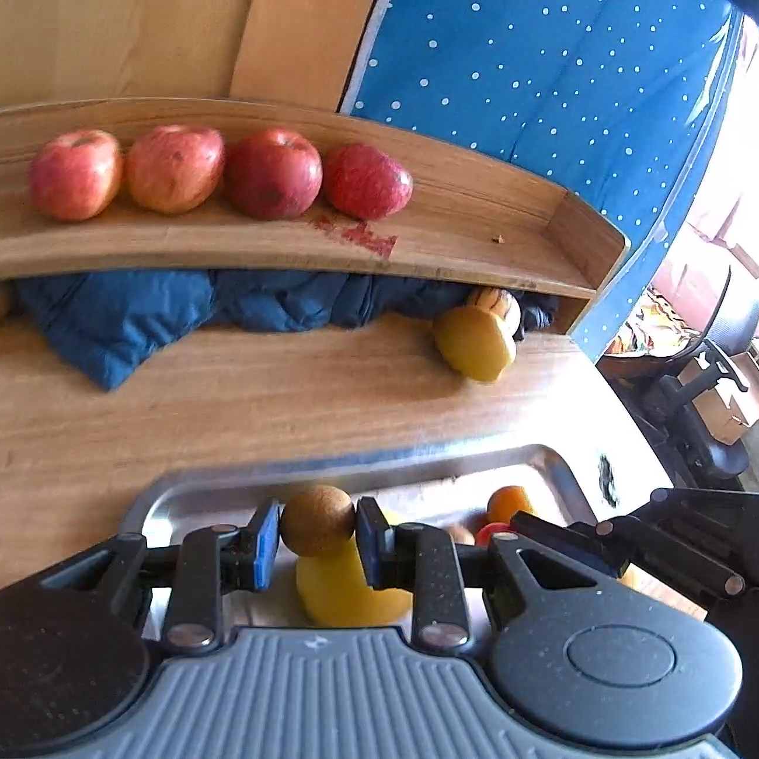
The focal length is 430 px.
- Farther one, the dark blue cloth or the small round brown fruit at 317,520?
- The dark blue cloth, by depth.
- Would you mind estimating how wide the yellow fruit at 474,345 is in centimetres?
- About 6 cm, judging by the image.
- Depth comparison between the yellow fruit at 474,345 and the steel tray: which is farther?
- The yellow fruit, it's more distant.
